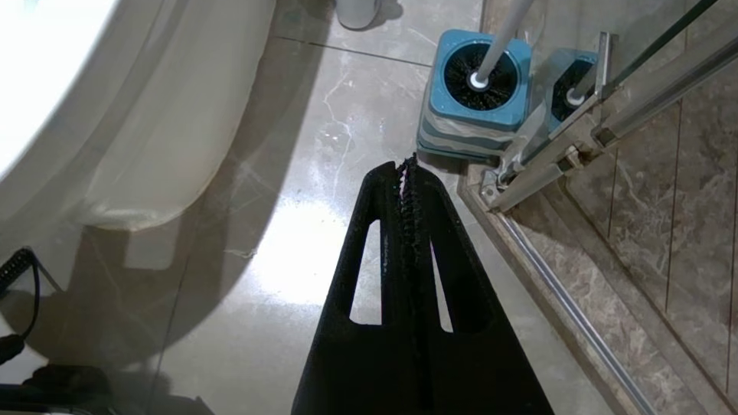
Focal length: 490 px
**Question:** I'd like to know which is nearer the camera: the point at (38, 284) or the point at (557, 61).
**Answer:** point at (557, 61)

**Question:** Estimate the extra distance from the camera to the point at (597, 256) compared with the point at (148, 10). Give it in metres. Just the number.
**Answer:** 0.296

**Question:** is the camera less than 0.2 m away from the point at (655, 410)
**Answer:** no

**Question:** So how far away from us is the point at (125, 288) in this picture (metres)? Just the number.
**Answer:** 0.602

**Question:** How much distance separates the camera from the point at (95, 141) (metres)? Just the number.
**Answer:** 0.312

